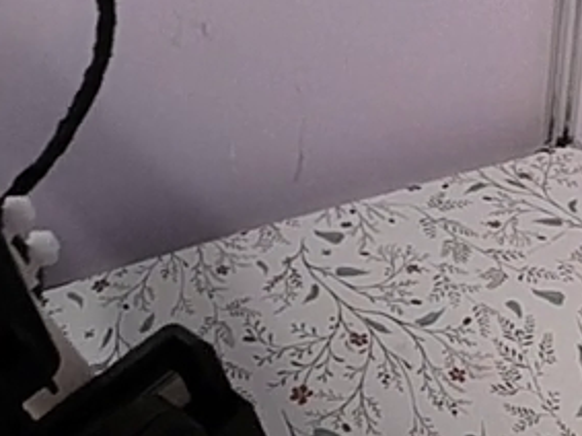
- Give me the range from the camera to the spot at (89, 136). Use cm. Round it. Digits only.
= 68
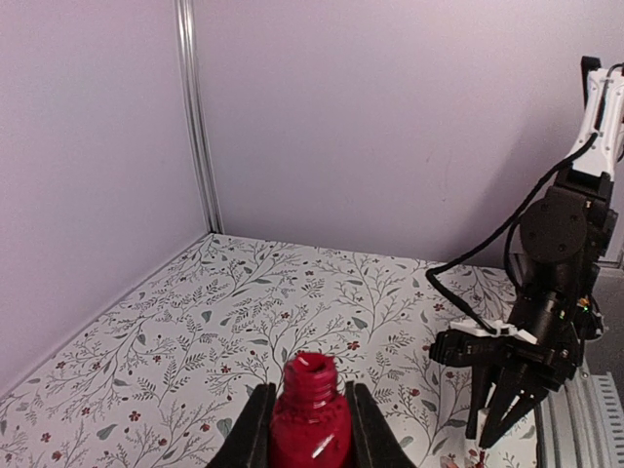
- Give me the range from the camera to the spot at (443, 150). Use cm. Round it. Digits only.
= 60
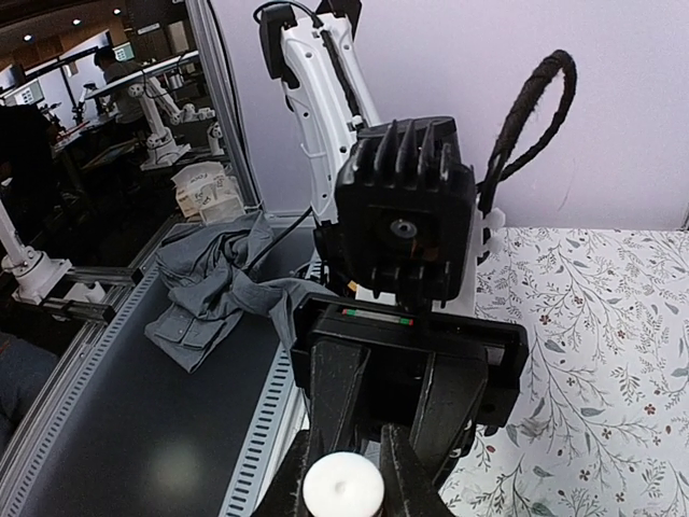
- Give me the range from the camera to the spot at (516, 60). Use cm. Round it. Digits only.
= 52
